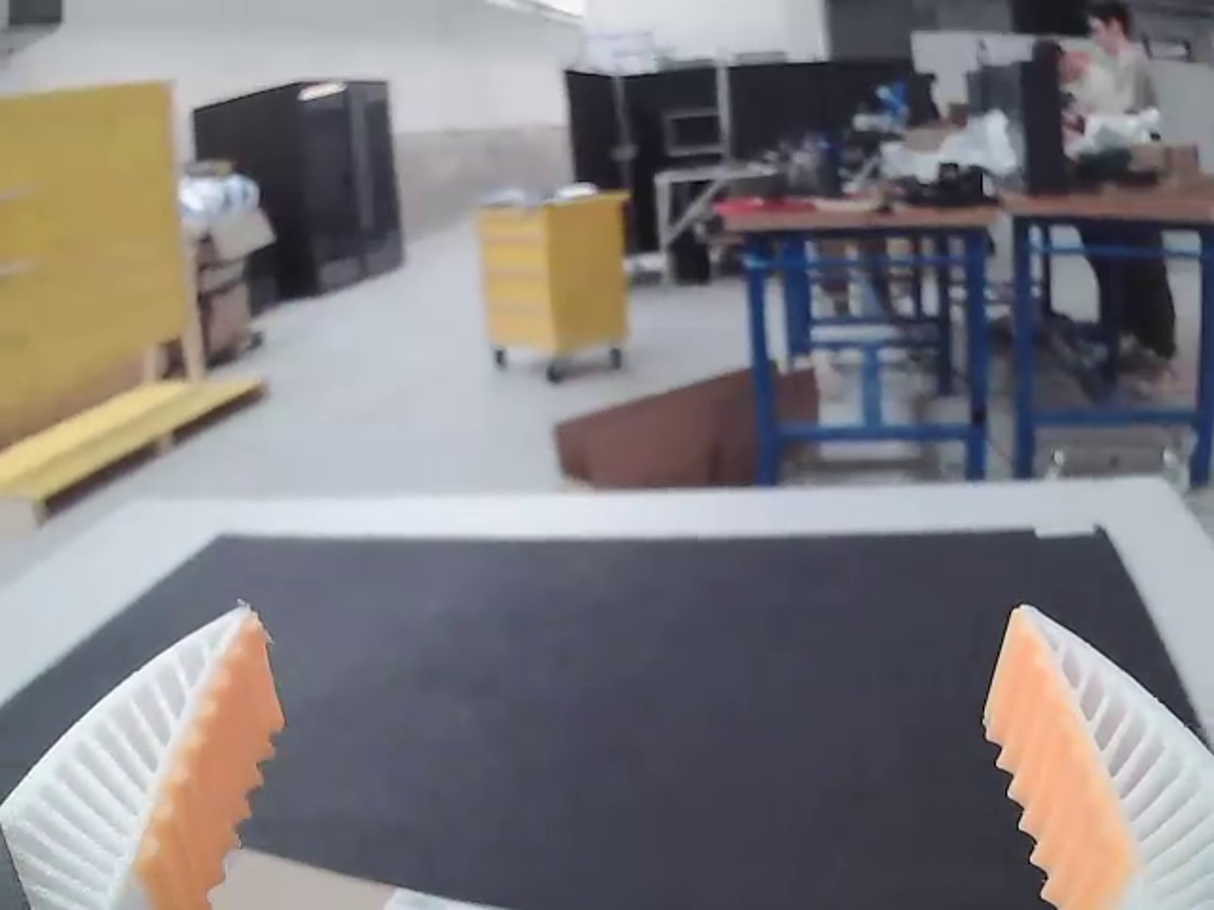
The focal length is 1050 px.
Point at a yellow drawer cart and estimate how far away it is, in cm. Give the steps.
Location: (554, 279)
Endpoints: (485, 294), (627, 284)
Size in the image = sqrt((627 - 485)^2 + (294 - 284)^2) = 142 px
Actual size: about 67.6 cm
Depth = focal length * actual size / size in the image = 1050 * 67.6 / 142 = 499.9 cm
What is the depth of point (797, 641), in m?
0.827
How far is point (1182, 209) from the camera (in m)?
2.543
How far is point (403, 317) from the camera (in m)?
6.640
